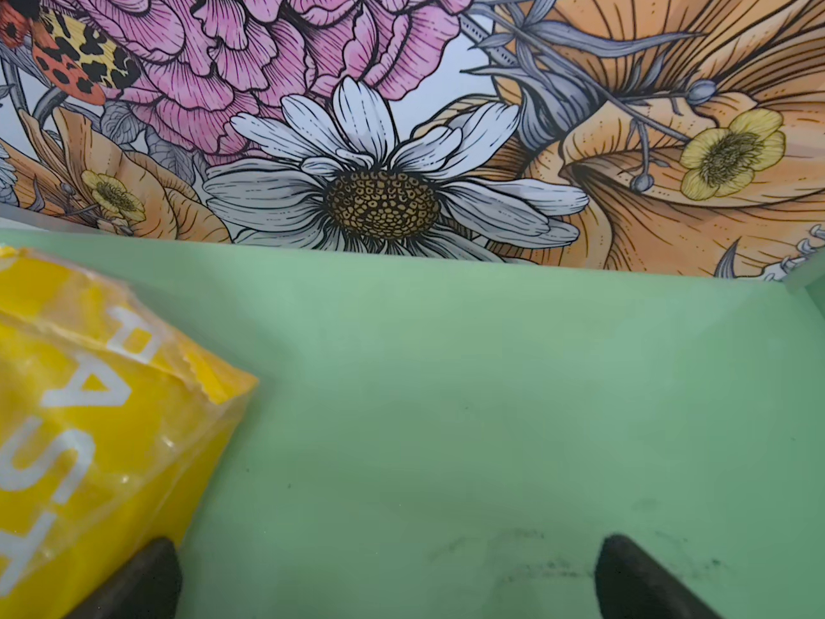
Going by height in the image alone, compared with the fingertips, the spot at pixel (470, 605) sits lower.
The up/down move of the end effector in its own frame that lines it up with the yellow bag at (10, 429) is 0.015 m up.
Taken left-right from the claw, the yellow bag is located 0.094 m left.
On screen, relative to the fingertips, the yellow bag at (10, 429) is higher.
